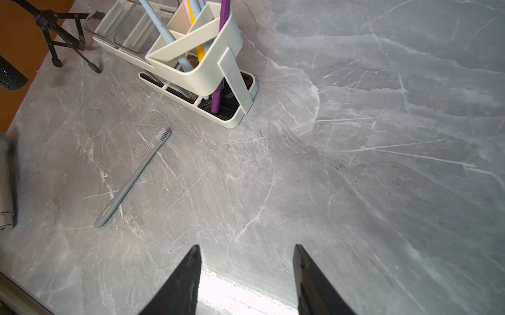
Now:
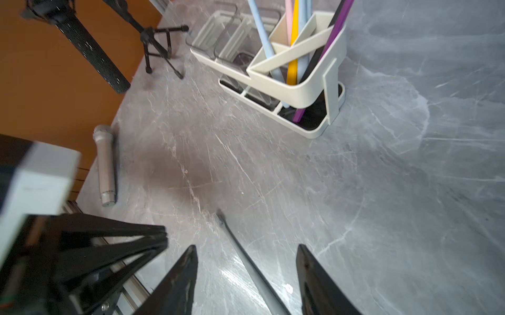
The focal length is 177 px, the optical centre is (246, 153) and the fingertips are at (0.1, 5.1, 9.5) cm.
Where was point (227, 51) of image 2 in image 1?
[133, 40]
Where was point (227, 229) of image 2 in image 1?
[152, 230]
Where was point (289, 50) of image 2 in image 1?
[184, 37]
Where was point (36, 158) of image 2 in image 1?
out of view
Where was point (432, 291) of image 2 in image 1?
[322, 247]
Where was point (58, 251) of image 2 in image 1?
out of view
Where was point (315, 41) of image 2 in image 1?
[208, 30]
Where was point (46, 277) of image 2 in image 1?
out of view
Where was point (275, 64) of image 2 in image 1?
[175, 52]
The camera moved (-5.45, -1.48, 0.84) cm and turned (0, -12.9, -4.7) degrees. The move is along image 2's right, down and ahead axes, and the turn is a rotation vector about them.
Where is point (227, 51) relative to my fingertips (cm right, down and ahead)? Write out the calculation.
Match in image 1: (133, 40)
Lens distortion: small
With the camera's turn undone = (133, 40) rotated by (0, 12.9, 4.7) degrees = (191, 45)
Parallax in x = 191 - 227 = -36 px
Pixels from centre = 191 - 246 = -55 px
Depth = (focal length * move right - pixels from centre * move ahead) / parallax = (177 * (-5.45) - (-55) * 0.84) / (-36) = (-964.65 - (-46.2)) / (-36) = -918.45 / (-36) = 25.5 cm
Right of the camera ~ -2.9 cm
Down from the camera ~ -13.7 cm
From the fingertips = (right, down, depth) - fingertips = (-2.9, -13.7, 25.5) - (0.1, 5.1, 9.5) = (-3.0, -18.8, 16.0) cm
Would the fingertips close on that exact spot? no
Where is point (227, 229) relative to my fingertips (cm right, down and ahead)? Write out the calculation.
Match in image 1: (152, 230)
Lens distortion: small
With the camera's turn undone = (152, 230) rotated by (0, 12.9, 4.7) degrees = (193, 217)
Parallax in x = 193 - 227 = -34 px
Pixels from centre = 193 - 246 = -53 px
Depth = (focal length * move right - pixels from centre * move ahead) / parallax = (177 * (-5.45) - (-53) * 0.84) / (-34) = (-964.65 - (-44.52)) / (-34) = -920.13 / (-34) = 27.1 cm
Right of the camera ~ -3.0 cm
Down from the camera ~ 10.8 cm
From the fingertips = (right, down, depth) - fingertips = (-3.0, 10.8, 27.1) - (0.1, 5.1, 9.5) = (-3.1, 5.7, 17.6) cm
Would the fingertips close on that exact spot? no
